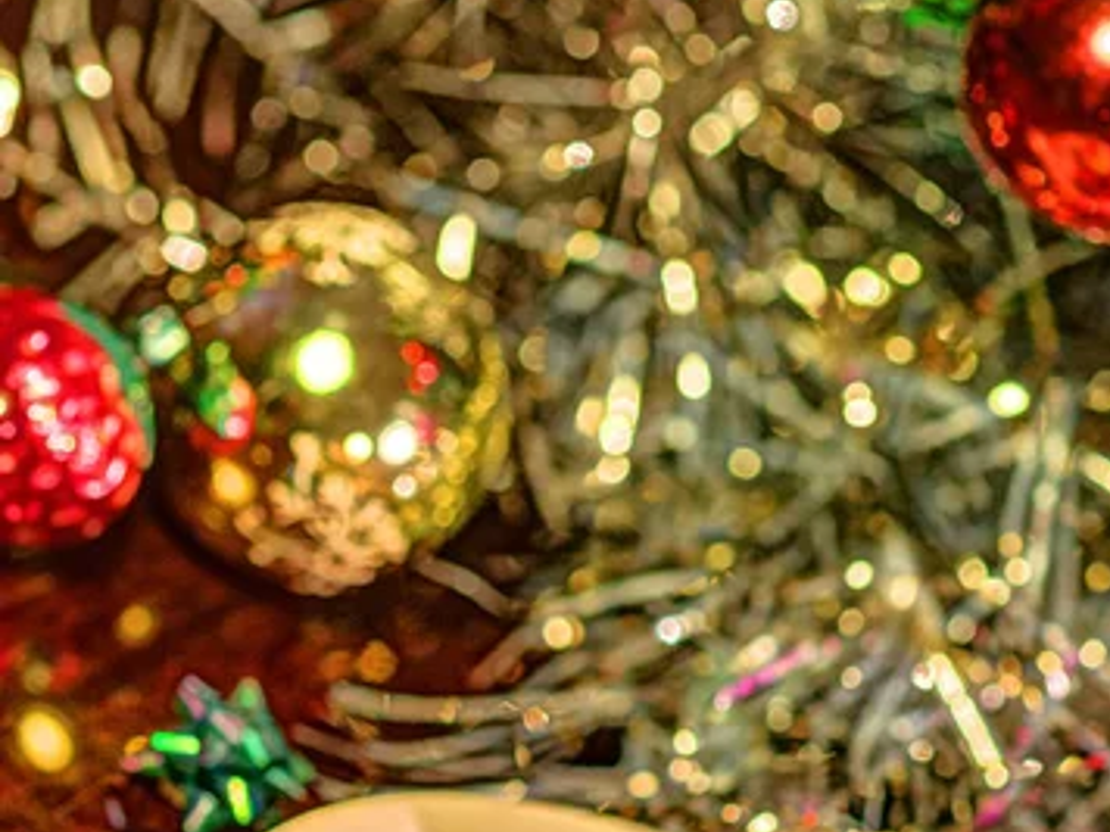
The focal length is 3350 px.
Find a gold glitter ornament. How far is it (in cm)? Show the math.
Location: (325, 400)
Opposite edges: (310, 204), (344, 590)
Size in pixels = √((344 − 310)² + (590 − 204)²) = 387 px
True size ≈ 5.8 cm
Distance from the camera = focal length × true size / size in pixels = 3350 × 5.8 / 387 = 50.2 cm
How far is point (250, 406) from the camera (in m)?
0.499
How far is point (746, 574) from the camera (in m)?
0.569
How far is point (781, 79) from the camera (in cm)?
54.2
